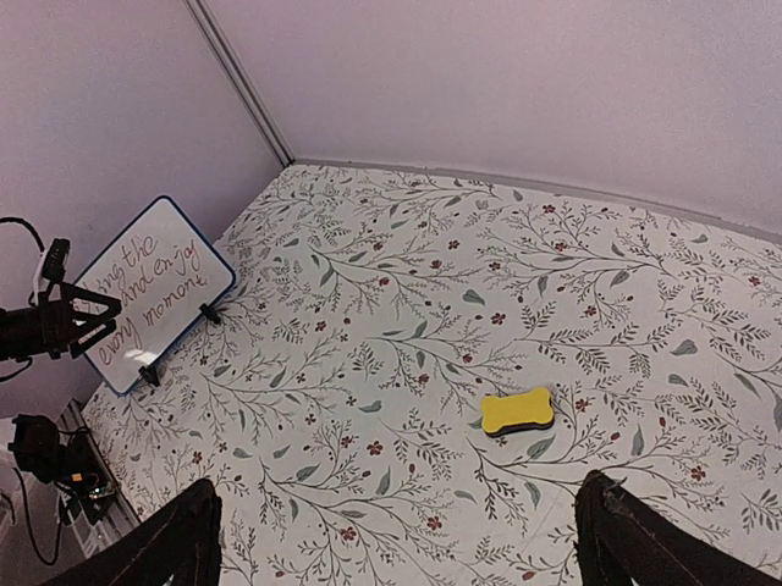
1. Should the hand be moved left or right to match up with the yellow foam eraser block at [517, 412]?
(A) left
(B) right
B
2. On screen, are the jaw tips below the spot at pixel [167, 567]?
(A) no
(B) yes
A
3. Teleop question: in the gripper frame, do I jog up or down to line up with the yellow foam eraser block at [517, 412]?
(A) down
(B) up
A
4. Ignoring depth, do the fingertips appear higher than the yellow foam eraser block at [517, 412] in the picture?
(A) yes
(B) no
B
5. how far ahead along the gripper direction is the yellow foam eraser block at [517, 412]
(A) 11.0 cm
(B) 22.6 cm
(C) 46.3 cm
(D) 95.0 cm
B
